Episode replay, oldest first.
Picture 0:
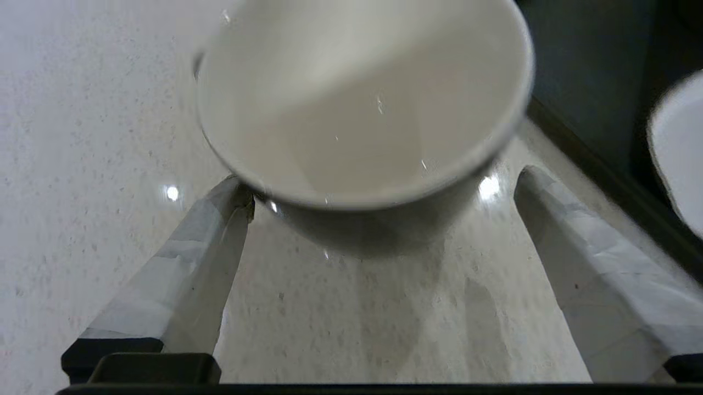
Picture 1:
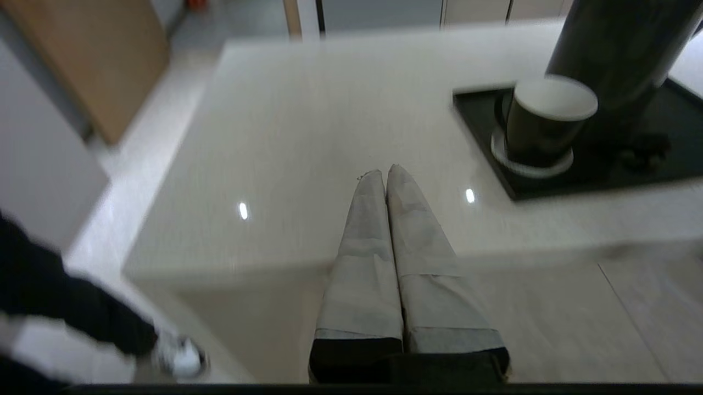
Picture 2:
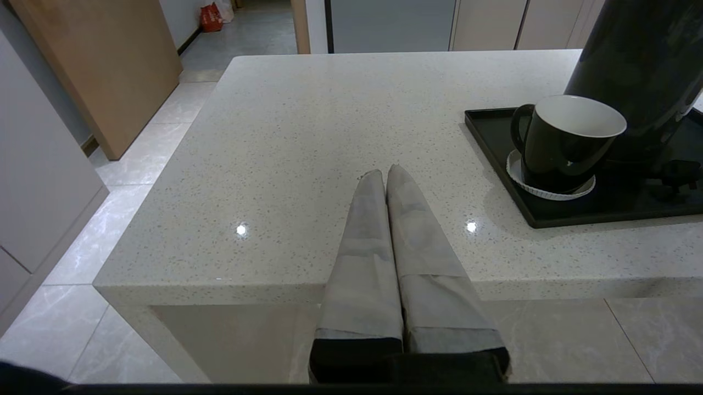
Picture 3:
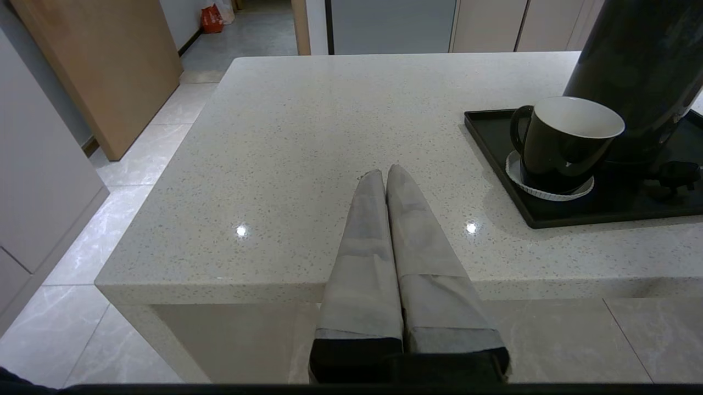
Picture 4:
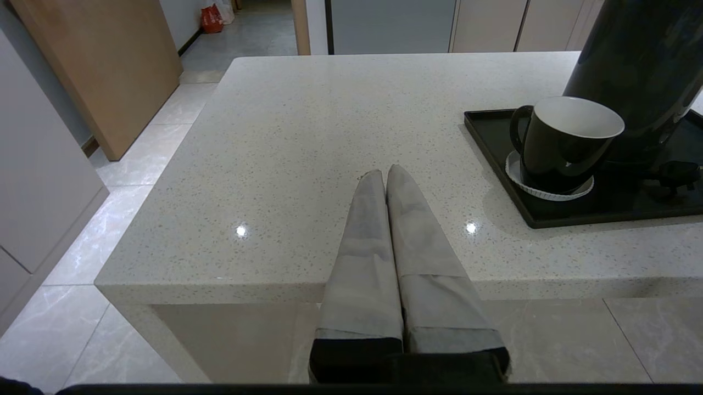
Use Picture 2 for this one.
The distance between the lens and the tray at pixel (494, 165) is 47 cm.
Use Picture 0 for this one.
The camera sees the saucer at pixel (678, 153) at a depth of 16 cm.
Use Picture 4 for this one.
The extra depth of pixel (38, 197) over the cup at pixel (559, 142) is 80 cm.
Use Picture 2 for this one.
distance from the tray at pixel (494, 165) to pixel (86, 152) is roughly 183 cm
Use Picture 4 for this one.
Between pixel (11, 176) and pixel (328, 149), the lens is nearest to pixel (328, 149).
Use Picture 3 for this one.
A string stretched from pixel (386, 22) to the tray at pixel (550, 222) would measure 156 cm.
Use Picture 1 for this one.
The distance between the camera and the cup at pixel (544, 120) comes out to 39 cm.
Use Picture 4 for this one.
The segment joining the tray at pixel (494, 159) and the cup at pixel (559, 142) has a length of 11 cm.
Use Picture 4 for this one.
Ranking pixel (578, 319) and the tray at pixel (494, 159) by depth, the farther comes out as pixel (578, 319).
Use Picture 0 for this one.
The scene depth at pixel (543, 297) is 15 cm.
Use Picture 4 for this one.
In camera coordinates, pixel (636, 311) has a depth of 109 cm.
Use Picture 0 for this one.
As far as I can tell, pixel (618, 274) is 8 cm from the camera.
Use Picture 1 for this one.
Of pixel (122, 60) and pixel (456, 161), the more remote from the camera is pixel (122, 60).
